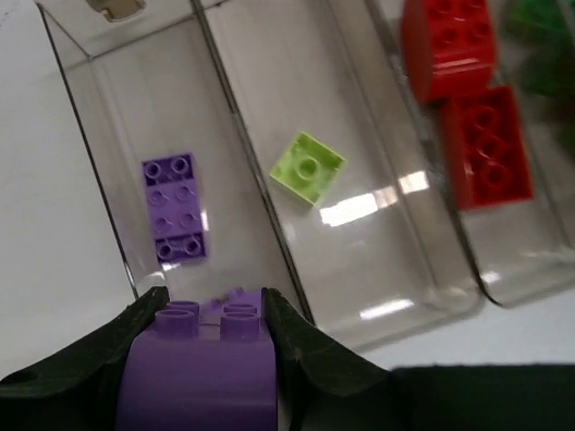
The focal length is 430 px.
Operator: In which direction and by how much should the end effector translate sideways to align with the flat purple lego, in m?
Robot: left: 0.027
Operator: How far past the fingertips, in the pointing direction, is the flat purple lego, in m? Leave out the unit.
Robot: 0.094
